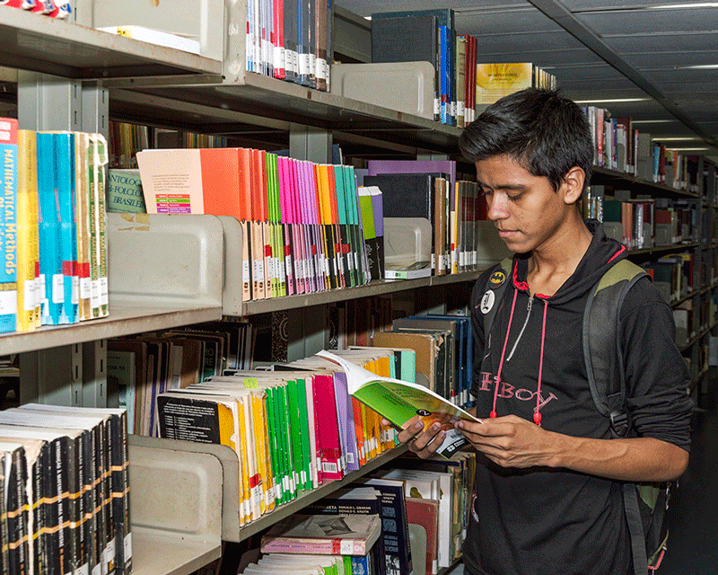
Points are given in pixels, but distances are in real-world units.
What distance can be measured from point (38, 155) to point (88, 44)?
18 cm

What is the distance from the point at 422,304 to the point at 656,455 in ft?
5.41

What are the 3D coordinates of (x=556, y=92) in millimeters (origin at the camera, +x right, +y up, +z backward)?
(446, 440, -1681)

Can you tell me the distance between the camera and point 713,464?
5.49 m

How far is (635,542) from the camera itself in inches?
62.0

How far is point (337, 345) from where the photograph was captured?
8.09 feet

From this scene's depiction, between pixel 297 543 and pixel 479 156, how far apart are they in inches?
43.9

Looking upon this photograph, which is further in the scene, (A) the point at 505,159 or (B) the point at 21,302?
(A) the point at 505,159

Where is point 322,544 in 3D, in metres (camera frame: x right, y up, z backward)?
(-0.10, -0.69, -1.98)

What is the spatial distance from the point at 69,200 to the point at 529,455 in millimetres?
967

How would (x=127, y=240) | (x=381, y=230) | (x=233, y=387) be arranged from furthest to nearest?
(x=381, y=230)
(x=233, y=387)
(x=127, y=240)

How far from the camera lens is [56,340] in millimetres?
1052

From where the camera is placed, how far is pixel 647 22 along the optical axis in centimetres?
406

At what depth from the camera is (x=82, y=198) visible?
3.71 ft

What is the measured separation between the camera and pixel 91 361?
4.91 ft

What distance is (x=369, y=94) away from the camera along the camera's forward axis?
2.47 m

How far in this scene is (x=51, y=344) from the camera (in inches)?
41.0

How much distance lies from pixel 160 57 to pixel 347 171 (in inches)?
32.0

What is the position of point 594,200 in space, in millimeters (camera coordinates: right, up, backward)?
(1391, 511, -4387)

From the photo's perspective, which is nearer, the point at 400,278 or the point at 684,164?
the point at 400,278

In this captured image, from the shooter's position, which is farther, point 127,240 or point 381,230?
point 381,230

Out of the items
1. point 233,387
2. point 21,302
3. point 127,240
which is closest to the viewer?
point 21,302

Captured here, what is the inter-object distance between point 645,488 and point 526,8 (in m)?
2.86
